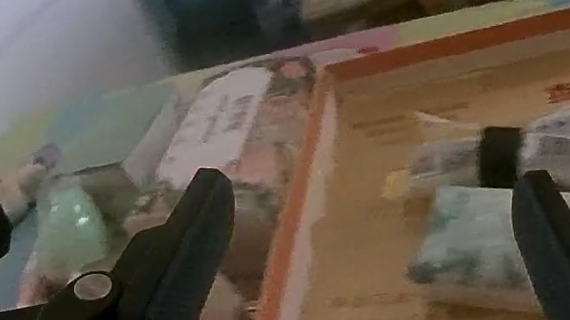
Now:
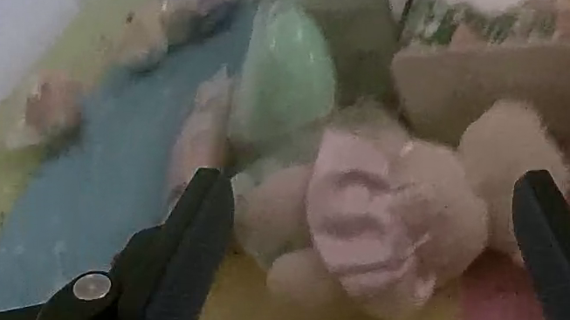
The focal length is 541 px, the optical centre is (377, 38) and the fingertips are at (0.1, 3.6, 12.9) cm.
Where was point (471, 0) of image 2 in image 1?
[172, 176]
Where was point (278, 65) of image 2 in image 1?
[61, 230]
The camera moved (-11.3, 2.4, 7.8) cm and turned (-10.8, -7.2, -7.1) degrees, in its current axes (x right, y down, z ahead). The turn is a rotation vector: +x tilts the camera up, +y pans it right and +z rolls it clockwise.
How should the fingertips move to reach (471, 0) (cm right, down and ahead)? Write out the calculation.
Same point in image 1: (172, 176)
Lens distortion: too large to triangulate
Depth by eye ≈ 20.2 cm
Right of the camera = (x - centre x) * depth / focal length = (471 - 377) * 20.2 / 541 = 3.5 cm
Down from the camera = (y - centre y) * depth / focal length = (0 - 38) * 20.2 / 541 = -1.4 cm
From the fingertips = (right, down, depth) - fingertips = (3.5, -1.4, 20.2) - (0.1, 3.6, 12.9) = (3.4, -5.0, 7.3) cm
If I closed now, would that point be between the fingertips? no
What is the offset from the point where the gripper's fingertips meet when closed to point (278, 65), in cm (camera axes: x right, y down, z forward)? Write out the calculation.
Same point in image 1: (61, 230)
Lens distortion: too large to triangulate
Depth by eye ≈ 20.7 cm
Right of the camera = (x - centre x) * depth / focal length = (278 - 377) * 20.7 / 541 = -3.8 cm
Down from the camera = (y - centre y) * depth / focal length = (65 - 38) * 20.7 / 541 = 1.0 cm
From the fingertips = (right, down, depth) - fingertips = (-3.8, 1.0, 20.7) - (0.1, 3.6, 12.9) = (-3.9, -2.6, 7.8) cm
If I closed now, would that point be between the fingertips? no
